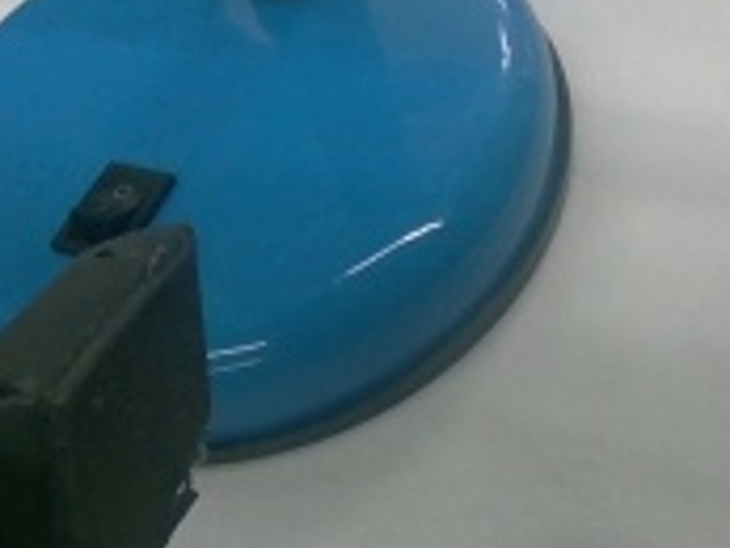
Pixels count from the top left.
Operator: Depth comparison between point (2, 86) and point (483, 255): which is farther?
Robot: point (2, 86)
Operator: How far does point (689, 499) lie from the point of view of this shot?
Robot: 5.7 inches
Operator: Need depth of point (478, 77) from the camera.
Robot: 6.9 inches
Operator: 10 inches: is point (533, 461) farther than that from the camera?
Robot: no
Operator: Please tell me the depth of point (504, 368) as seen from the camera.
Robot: 6.5 inches
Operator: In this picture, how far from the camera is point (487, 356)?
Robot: 6.6 inches
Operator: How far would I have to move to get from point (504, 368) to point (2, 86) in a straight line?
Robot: 4.9 inches
